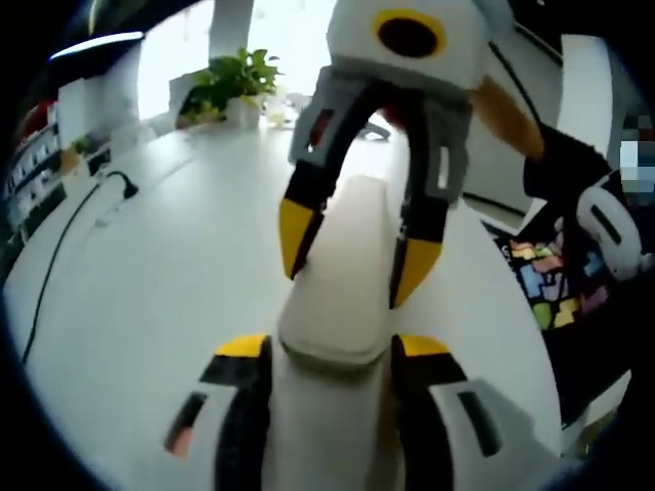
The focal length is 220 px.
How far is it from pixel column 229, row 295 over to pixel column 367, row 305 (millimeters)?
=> 101mm.
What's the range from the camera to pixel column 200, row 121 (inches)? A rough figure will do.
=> 30in.
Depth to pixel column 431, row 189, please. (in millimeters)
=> 102mm.
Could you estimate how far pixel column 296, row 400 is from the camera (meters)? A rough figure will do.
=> 0.09m.
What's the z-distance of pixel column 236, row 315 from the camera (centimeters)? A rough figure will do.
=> 13cm.
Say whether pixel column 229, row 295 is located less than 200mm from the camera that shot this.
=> Yes.
